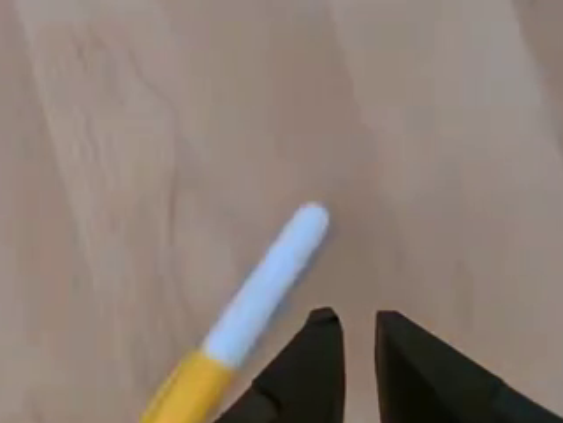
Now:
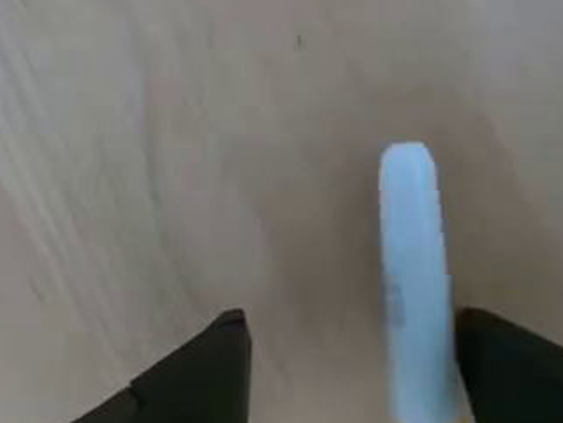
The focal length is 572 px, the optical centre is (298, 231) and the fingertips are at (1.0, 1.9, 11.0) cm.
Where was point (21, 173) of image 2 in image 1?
[85, 202]
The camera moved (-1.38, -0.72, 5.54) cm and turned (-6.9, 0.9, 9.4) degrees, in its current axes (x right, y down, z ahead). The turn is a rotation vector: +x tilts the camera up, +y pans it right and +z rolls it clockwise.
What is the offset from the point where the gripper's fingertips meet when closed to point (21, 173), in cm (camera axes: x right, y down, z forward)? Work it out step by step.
Same point in image 1: (85, 202)
Lens distortion: small
Corrected for the turn = (85, 202) rotated by (6.9, -0.9, -9.4) degrees = (65, 169)
Parallax in x = 65 - 21 = 44 px
Pixels from centre = 65 - 298 = -233 px
Depth = (focal length · move right - pixels from centre · move ahead) / parallax = (572 · (-1.38) - (-233) · 5.54) / 44 = (-789.36 - (-1290.82)) / 44 = 501.46 / 44 = 11.4 cm
Right of the camera = (x - centre x) · depth / focal length = (21 - 298) · 11.4 / 572 = -5.5 cm
Down from the camera = (y - centre y) · depth / focal length = (173 - 231) · 11.4 / 572 = -1.2 cm
From the fingertips = (right, down, depth) - fingertips = (-5.5, -1.2, 11.4) - (1.0, 1.9, 11.0) = (-6.5, -3.1, 0.4) cm
Between the fingers? no
